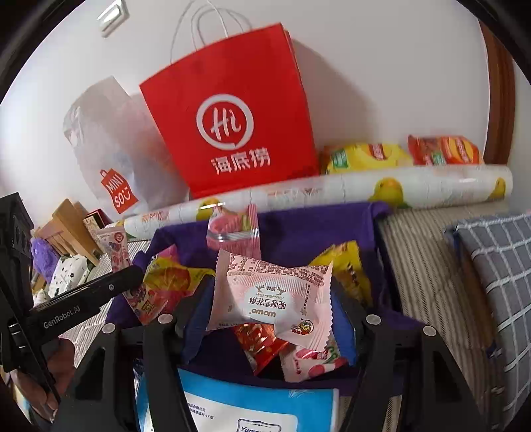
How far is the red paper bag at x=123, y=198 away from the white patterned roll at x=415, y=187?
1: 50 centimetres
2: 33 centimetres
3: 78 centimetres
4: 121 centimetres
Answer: 1
